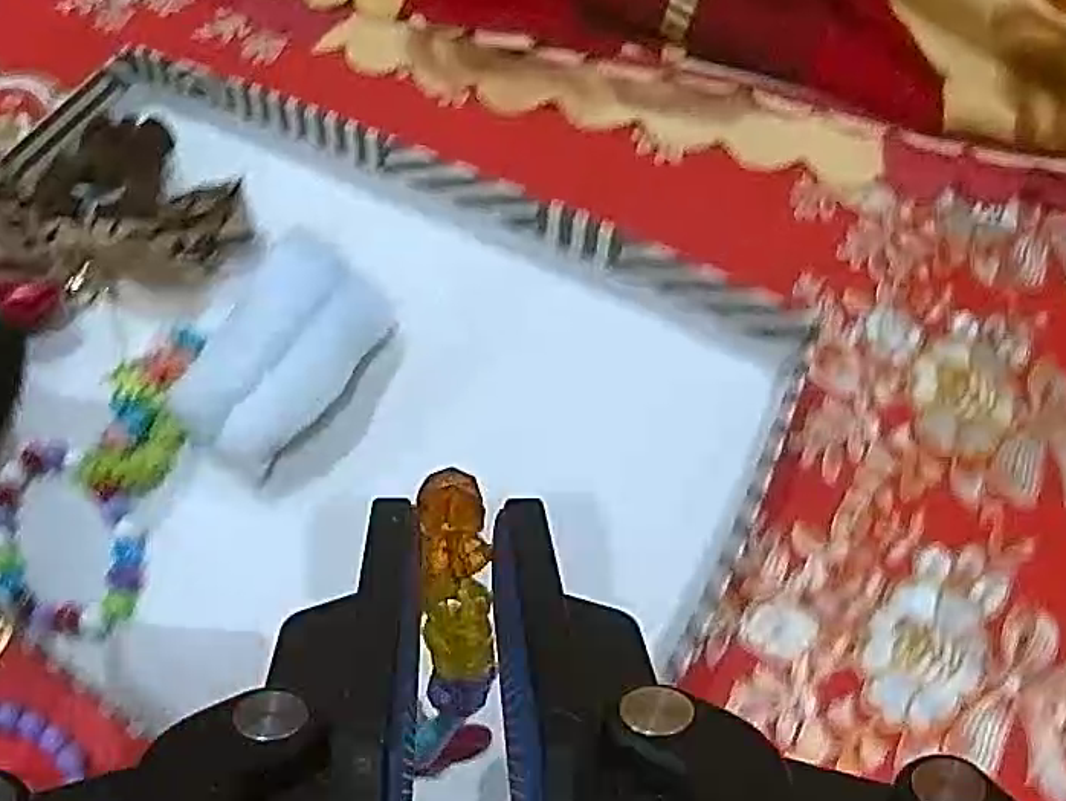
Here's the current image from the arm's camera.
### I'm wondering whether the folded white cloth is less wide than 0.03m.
No.

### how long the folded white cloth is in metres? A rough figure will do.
The longest side of the folded white cloth is approximately 0.08m.

